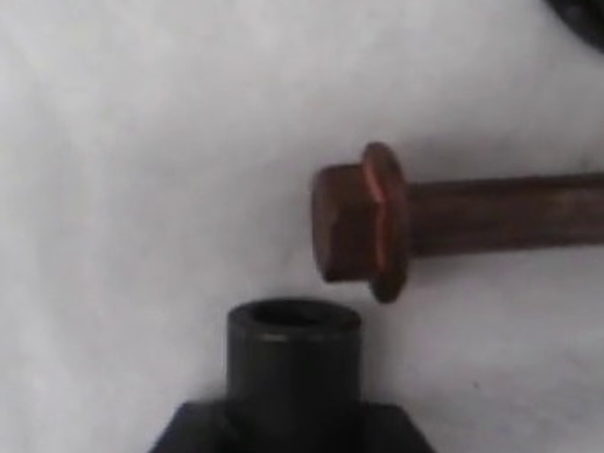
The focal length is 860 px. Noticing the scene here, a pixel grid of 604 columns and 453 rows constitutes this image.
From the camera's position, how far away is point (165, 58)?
0.11 metres

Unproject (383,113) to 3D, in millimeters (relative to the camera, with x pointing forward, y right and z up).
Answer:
(113, 11, 15)

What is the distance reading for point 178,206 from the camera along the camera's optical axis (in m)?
0.11

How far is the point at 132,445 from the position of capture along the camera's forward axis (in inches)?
4.63

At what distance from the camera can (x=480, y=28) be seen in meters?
0.11

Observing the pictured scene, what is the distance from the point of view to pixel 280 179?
11.3cm

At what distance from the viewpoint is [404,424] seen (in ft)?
0.36

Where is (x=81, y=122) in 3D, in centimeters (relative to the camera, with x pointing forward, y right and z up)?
(11.0, -2.8, 1.3)

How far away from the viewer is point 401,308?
4.63 inches

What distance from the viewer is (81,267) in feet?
0.37

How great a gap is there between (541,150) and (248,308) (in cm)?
4.4

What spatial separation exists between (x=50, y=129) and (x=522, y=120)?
61 mm

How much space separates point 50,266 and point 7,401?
0.76 inches

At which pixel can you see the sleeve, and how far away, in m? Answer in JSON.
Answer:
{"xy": [295, 362], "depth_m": 0.102}
